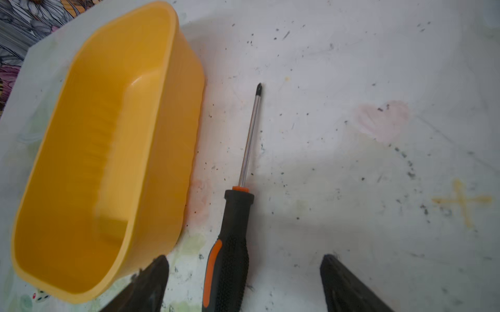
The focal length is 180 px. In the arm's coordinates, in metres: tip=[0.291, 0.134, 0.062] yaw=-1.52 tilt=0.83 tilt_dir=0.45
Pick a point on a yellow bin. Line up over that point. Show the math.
Yellow bin: at (99, 217)
Going straight down, the gripper lands at: (269, 248)
Error right in the image ≈ -0.210 m
Error up in the image ≈ 0.024 m
Image right, in the arm's axes = (cos(yaw), sin(yaw)) = (cos(-1.52), sin(-1.52)) = (0.051, -0.999)
Image up, in the arm's axes = (-sin(yaw), cos(yaw)) = (0.999, 0.051)
Move = error right × image right + error up × image up = -0.210 × (0.051, -0.999) + 0.024 × (0.999, 0.051) = (0.013, 0.211) m
Goal = tip + move = (0.291, 0.134) + (0.013, 0.211) = (0.304, 0.345) m
Length of the move = √(0.013² + 0.211²) = 0.211 m
Lined up to begin with (within 0.02 m)? 0.211 ≥ 0.02, so no
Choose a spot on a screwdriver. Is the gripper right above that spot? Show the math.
Screwdriver: at (226, 273)
Going straight down, the gripper lands at: (269, 248)
Error right in the image ≈ -0.023 m
Error up in the image ≈ -0.012 m
Image right, in the arm's axes = (cos(yaw), sin(yaw)) = (cos(-1.52), sin(-1.52)) = (0.051, -0.999)
Image up, in the arm's axes = (-sin(yaw), cos(yaw)) = (0.999, 0.051)
Move = error right × image right + error up × image up = -0.023 × (0.051, -0.999) + (-0.012) × (0.999, 0.051) = (-0.013, 0.022) m
Goal = tip + move = (0.291, 0.134) + (-0.013, 0.022) = (0.278, 0.156) m
Length of the move = √((-0.013)² + 0.022²) = 0.026 m
Lined up (within 0.02 m)? 0.026 ≥ 0.02, so no
